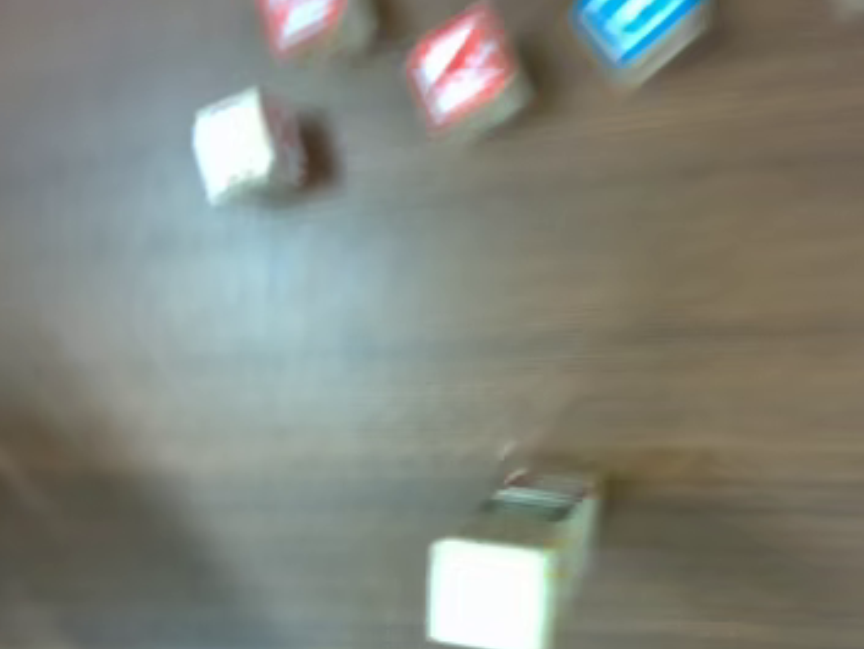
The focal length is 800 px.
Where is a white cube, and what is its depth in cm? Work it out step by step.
Location: (250, 160)
Edge pixels: (197, 154), (298, 134)
Apparent span = √((298 - 197)² + (154 - 134)²) = 103 px
True span ≈ 4.2 cm
Depth = focal length × true span / apparent span = 800 × 4.2 / 103 = 32.6 cm
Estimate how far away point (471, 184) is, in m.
0.323
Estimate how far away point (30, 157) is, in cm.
37.6
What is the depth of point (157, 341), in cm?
37.0
